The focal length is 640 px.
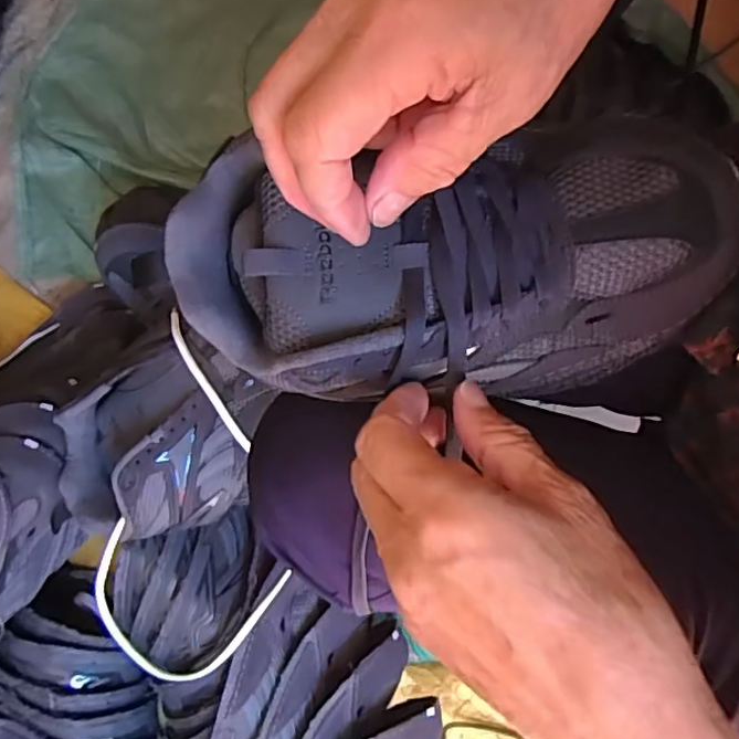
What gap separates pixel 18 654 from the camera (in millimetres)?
596

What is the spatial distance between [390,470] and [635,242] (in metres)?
0.13

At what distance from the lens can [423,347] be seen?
0.845 feet

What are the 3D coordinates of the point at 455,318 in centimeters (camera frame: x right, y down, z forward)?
(3.4, -2.1, 25.1)

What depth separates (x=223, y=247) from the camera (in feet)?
0.97

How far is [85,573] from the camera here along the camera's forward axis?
72.0 cm

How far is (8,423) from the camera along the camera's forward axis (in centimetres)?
56.0

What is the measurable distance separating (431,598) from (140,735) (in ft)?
1.73

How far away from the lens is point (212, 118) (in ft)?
2.72

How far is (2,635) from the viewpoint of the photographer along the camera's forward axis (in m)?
0.58

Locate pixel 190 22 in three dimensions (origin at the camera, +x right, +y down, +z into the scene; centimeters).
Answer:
(-25.0, -48.6, 85.8)

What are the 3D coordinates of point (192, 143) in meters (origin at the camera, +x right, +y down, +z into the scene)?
(-0.231, -0.297, 0.812)

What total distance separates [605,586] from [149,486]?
41.2 cm

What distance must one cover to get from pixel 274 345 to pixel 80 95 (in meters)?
0.74

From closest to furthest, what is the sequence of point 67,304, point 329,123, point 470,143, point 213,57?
1. point 329,123
2. point 470,143
3. point 67,304
4. point 213,57

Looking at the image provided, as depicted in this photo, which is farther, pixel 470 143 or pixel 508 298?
pixel 508 298

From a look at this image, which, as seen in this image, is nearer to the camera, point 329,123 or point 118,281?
point 329,123

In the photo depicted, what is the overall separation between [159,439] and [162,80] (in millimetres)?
560

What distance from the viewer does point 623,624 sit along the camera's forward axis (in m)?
0.19

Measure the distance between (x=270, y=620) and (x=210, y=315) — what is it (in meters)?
0.40

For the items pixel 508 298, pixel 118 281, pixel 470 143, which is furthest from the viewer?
pixel 118 281

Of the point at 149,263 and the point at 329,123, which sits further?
the point at 149,263

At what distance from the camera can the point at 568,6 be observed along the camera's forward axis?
18.0 centimetres
